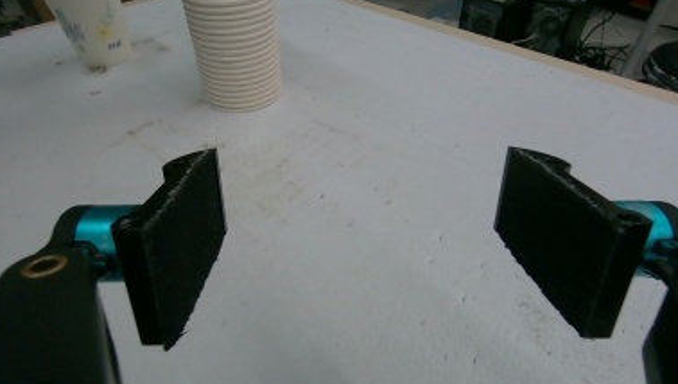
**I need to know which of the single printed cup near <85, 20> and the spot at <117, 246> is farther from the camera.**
the single printed cup near <85, 20>

